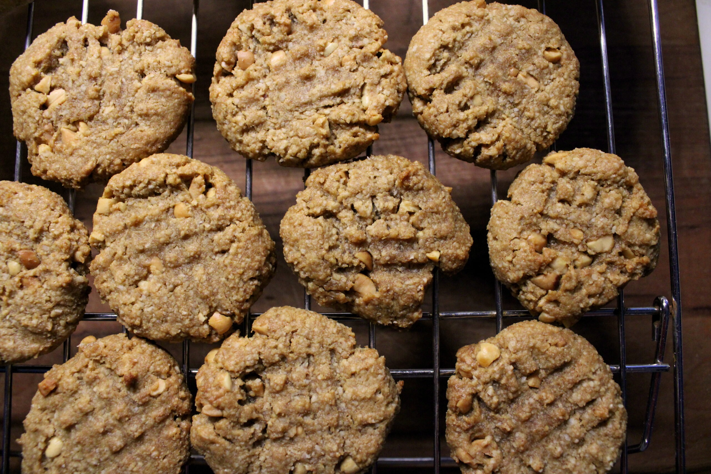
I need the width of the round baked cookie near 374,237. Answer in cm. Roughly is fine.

7 centimetres

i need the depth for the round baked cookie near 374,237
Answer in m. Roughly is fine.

0.20 metres

